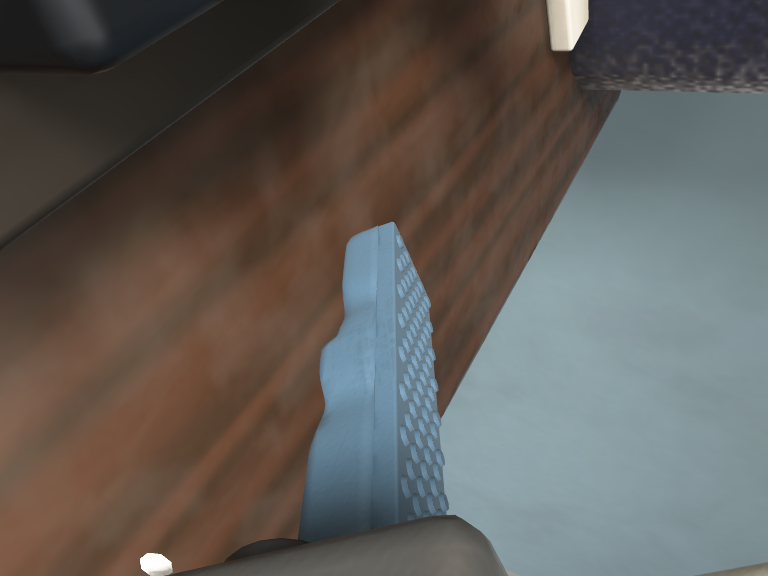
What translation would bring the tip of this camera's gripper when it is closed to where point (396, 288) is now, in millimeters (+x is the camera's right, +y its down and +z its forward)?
(-4, 6, -24)

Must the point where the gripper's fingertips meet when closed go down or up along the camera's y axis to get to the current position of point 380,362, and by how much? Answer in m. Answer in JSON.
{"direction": "down", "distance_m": 0.018}

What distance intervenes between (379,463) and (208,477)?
0.241m

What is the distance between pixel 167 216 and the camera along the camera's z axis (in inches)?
9.84

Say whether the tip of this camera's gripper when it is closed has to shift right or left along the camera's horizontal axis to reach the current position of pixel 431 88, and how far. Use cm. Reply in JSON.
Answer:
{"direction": "right", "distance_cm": 2.4}

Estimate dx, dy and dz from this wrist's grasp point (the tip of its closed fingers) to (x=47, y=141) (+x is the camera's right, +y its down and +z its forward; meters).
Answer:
(-0.101, -0.035, 0.039)

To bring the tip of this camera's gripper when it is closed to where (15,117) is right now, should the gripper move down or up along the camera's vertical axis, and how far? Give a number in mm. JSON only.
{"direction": "up", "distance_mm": 39}

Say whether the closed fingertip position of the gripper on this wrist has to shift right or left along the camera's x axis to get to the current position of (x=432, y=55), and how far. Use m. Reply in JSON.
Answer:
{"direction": "right", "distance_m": 0.025}

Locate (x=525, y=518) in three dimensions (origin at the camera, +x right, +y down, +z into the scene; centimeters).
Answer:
(48.1, 78.4, 213.6)

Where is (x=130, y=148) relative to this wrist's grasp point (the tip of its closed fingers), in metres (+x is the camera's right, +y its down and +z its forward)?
(-0.087, -0.038, 0.063)

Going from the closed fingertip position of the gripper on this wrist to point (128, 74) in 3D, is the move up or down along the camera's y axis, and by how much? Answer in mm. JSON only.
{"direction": "up", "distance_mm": 59}

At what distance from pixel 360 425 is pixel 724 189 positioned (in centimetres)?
109.9

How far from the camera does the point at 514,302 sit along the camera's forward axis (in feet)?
4.737

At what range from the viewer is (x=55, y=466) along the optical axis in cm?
22.8

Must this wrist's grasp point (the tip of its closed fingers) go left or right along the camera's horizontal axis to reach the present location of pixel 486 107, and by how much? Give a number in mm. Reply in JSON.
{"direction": "right", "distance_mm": 74}

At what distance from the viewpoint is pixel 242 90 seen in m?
0.272

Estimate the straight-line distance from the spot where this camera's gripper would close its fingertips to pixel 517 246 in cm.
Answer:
49.5

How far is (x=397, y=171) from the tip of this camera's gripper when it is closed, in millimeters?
267

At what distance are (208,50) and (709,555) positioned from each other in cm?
198.0

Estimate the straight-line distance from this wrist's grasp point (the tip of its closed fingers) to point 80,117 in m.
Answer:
0.114
